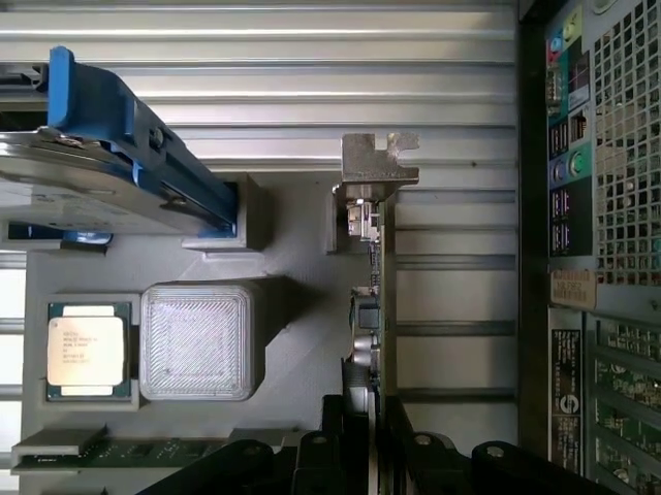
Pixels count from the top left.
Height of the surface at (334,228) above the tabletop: 0.041 m
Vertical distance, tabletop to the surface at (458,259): 0.000 m
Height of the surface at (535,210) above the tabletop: 0.018 m
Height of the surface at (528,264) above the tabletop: 0.016 m
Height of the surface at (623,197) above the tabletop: 0.075 m
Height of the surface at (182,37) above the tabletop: 0.000 m
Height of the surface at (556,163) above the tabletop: 0.029 m
